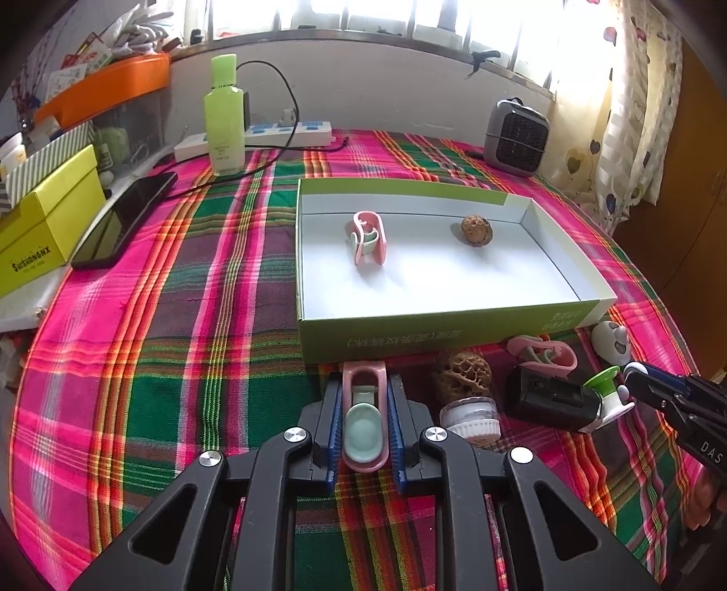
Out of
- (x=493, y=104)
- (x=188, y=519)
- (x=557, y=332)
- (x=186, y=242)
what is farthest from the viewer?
(x=493, y=104)

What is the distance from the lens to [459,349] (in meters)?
0.153

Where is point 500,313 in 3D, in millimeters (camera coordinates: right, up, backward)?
(71, -2, -132)

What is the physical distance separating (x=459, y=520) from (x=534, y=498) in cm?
2.0

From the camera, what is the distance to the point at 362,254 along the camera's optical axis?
0.194 meters

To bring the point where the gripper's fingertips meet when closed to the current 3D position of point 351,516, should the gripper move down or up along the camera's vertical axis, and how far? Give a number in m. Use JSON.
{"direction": "down", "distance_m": 0.053}

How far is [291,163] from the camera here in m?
0.307

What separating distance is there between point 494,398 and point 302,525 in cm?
11.7

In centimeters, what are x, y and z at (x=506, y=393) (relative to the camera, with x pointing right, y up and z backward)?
(8.0, -4.7, -13.6)

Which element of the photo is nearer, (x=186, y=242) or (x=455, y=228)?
(x=186, y=242)

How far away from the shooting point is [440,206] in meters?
0.243

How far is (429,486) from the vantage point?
0.205 ft

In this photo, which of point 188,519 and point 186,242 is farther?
point 186,242

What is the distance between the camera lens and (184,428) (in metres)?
0.109

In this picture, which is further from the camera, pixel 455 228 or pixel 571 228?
pixel 571 228

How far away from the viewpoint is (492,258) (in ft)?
0.720

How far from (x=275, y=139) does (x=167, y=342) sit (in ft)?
1.110

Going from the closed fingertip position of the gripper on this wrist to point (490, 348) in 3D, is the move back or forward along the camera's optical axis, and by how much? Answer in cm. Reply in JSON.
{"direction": "forward", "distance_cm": 2.8}

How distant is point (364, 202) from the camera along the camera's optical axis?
0.229 m

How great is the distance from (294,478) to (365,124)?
0.643 m

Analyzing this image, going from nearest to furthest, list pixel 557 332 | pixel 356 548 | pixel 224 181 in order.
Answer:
pixel 356 548
pixel 557 332
pixel 224 181

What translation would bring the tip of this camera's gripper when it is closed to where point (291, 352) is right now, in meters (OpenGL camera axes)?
(-0.038, 0.012, -0.014)

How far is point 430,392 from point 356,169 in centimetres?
27.1

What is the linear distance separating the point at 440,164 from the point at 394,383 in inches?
14.66

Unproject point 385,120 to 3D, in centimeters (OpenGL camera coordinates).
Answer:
(4.8, 42.0, -52.0)

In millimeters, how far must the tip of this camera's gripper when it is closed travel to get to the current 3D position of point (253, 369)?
57

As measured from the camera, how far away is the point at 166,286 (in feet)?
0.540
